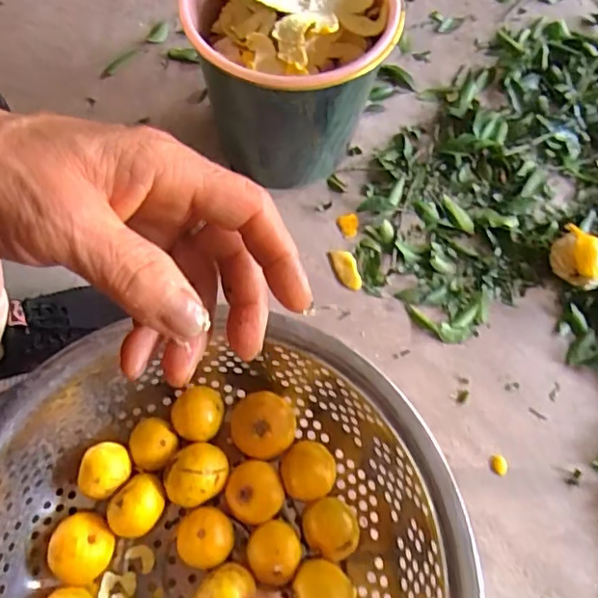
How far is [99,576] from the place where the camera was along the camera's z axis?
1.863 feet

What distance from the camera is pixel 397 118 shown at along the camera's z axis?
30.60 inches

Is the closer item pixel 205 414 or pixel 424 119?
pixel 205 414

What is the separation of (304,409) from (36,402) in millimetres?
258

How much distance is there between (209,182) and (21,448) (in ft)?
1.347

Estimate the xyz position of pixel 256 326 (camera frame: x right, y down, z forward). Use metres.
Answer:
(-0.018, 0.010, 0.236)

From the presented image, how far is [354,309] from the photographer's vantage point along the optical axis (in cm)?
68.4

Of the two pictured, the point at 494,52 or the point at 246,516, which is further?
the point at 494,52

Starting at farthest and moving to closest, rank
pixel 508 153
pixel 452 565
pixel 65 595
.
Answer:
pixel 508 153, pixel 65 595, pixel 452 565

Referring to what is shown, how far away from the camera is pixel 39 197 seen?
17.1cm

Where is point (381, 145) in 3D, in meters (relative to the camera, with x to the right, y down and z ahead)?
(0.114, -0.214, 0.757)

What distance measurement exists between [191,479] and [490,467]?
312 millimetres

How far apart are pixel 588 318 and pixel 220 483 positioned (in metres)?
0.458

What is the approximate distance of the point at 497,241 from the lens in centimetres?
71.6

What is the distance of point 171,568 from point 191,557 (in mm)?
38

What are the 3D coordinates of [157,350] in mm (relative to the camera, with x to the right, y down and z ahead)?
(-134, 45, 553)

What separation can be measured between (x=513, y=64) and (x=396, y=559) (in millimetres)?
680

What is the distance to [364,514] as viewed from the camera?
23.65 inches

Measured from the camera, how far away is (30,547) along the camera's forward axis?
565mm

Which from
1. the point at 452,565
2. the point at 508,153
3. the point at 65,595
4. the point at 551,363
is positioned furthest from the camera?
the point at 508,153

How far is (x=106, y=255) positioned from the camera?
7.00 inches

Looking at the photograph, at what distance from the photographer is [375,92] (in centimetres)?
77.7

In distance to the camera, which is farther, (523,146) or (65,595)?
(523,146)
